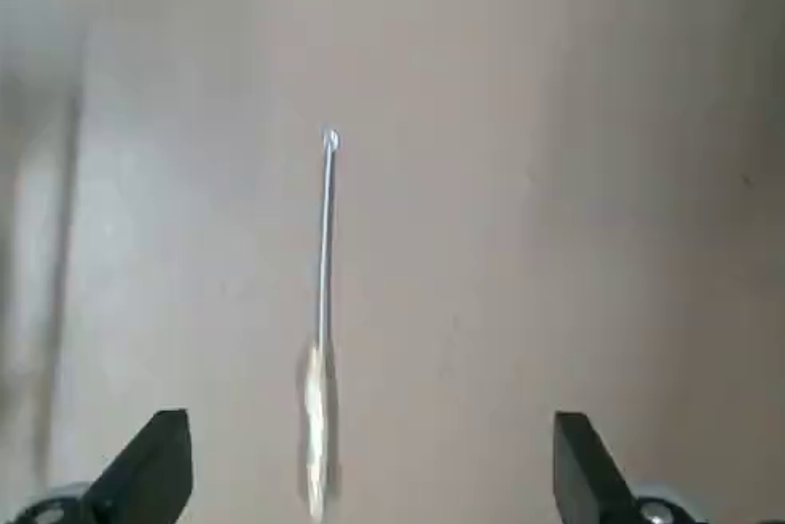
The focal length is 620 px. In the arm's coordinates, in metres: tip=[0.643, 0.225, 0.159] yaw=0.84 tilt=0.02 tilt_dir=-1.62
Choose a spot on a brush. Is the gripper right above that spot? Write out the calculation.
Brush: pixel (326, 297)
Going straight down, the gripper lands at: (398, 274)
Gap right in the picture ≈ -0.036 m
Gap up in the picture ≈ -0.012 m
Picture right, in the arm's axes = (cos(yaw), sin(yaw)) = (cos(0.84), sin(0.84)) = (0.667, 0.745)
Picture up, in the arm's axes = (-sin(yaw), cos(yaw)) = (-0.745, 0.667)
Move = gap right * picture right + gap up * picture up = -0.036 * (0.667, 0.745) + (-0.012) * (-0.745, 0.667) = (-0.015, -0.035) m
New position = tip + move = (0.643, 0.225) + (-0.015, -0.035) = (0.628, 0.190) m
Distance to move = sqrt((-0.015)^2 + (-0.035)^2) = 0.038 m
Lined up (within 0.02 m)? 0.038 >= 0.02, so no
